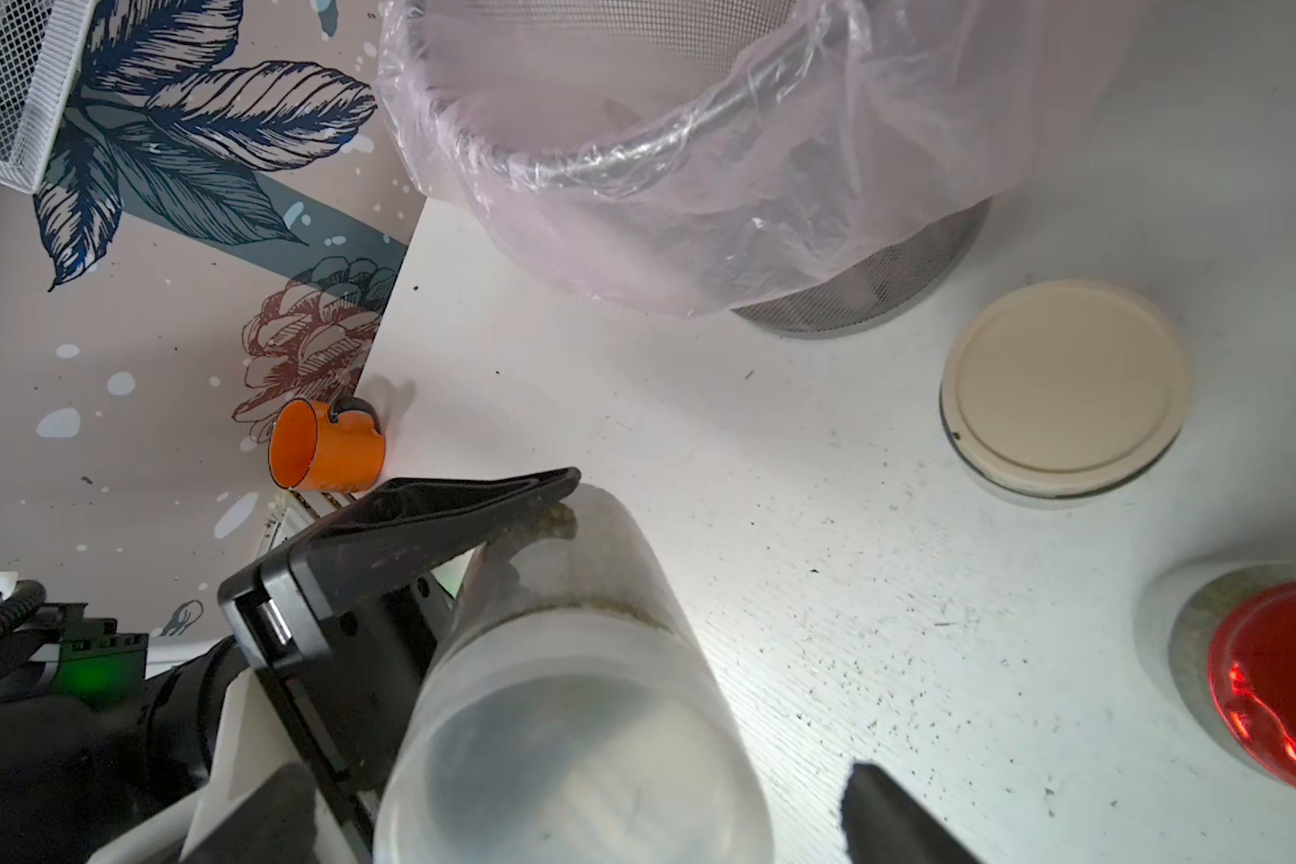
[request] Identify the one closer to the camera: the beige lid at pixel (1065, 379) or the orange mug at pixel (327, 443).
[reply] beige lid
